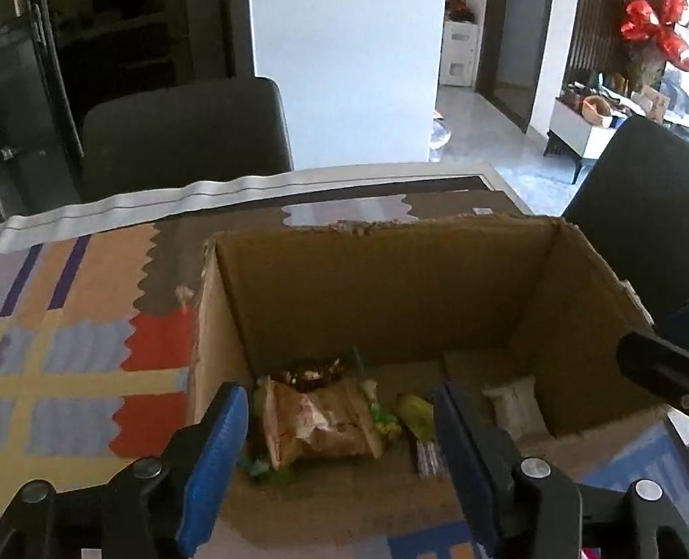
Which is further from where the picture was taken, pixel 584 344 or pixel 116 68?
pixel 116 68

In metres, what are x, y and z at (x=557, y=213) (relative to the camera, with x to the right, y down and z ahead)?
(1.069, -0.337, 1.829)

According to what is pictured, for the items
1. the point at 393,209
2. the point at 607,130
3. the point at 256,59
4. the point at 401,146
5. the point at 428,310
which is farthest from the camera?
the point at 607,130

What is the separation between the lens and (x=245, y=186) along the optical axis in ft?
1.795

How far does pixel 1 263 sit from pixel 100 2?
3.162m

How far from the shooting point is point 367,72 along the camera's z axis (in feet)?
3.855

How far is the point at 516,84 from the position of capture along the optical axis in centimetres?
287.6

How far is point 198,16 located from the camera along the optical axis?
110.0 centimetres

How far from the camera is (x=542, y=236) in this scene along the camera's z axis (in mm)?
248

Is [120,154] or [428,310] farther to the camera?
[120,154]

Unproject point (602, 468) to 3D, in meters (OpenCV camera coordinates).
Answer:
(0.211, 0.153, 0.257)

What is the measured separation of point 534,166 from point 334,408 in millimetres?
2351

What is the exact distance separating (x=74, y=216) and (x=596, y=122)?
7.453 ft

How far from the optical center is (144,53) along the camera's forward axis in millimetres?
2467

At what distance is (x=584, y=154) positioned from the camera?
1.905m

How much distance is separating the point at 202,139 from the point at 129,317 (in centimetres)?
36.7

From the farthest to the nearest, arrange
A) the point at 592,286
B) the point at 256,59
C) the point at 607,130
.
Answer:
the point at 607,130
the point at 256,59
the point at 592,286

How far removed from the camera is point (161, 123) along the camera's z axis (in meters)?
0.597

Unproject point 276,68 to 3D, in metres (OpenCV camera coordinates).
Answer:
(-0.206, -0.648, 1.115)

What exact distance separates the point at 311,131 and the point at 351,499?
129.1 cm

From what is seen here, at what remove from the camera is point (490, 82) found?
3.074m

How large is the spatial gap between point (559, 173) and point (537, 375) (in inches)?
89.80

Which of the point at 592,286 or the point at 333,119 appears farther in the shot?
the point at 333,119
